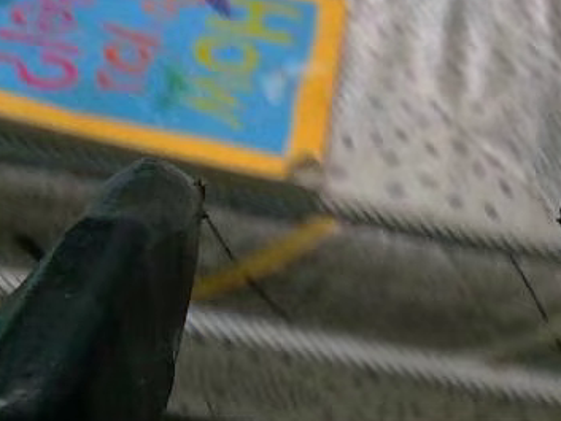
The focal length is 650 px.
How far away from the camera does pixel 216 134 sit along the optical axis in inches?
11.21

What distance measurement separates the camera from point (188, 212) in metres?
0.092

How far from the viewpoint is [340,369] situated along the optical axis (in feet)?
1.089

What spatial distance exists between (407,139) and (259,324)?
4.63 inches

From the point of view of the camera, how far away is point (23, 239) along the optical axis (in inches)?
11.82

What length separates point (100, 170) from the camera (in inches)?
11.06

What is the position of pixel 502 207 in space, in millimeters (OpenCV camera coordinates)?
(108, -1, 308)

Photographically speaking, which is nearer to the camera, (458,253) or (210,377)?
(458,253)

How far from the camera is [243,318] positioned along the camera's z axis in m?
0.314

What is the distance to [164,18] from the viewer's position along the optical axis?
1.101ft

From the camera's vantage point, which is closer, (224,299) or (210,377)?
(224,299)

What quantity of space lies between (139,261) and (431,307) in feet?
0.820

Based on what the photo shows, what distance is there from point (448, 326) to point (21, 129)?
209mm

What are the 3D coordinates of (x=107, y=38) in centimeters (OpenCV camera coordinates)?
(-8.4, -8.3, 31.6)

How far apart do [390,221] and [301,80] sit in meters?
0.087

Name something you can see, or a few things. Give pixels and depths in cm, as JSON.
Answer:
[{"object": "book", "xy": [127, 62], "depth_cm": 30.7}]

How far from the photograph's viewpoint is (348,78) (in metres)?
0.345
